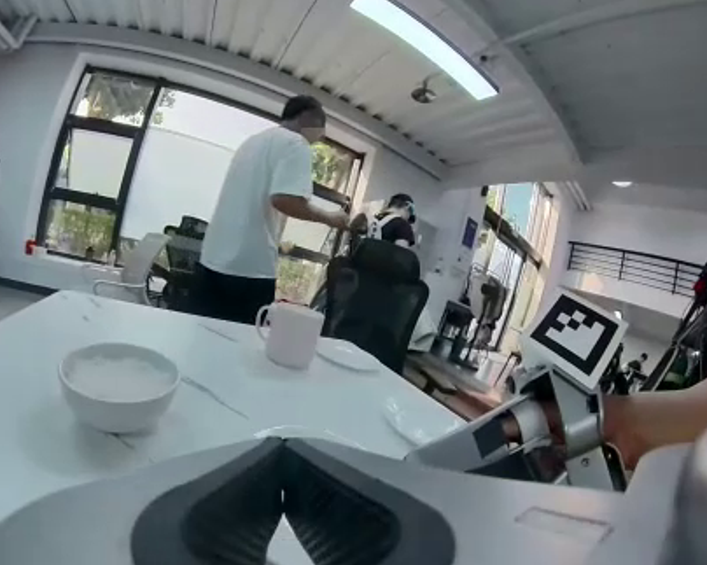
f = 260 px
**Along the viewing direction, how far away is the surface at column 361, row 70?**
The depth is 2.33 m.

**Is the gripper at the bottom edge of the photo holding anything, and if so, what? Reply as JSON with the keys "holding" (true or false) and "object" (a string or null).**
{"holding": false, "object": null}

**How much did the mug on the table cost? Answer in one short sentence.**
I can't tell what the mug cost from a photo.

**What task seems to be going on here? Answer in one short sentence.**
Someone seems to be using grippers to handle or arrange dishes on a white table.

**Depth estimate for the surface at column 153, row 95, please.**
Around 2.02 m.

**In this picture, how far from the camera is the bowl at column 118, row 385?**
Around 0.14 m.

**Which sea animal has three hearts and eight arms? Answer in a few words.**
An octopus

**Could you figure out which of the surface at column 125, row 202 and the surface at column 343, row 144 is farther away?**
the surface at column 343, row 144

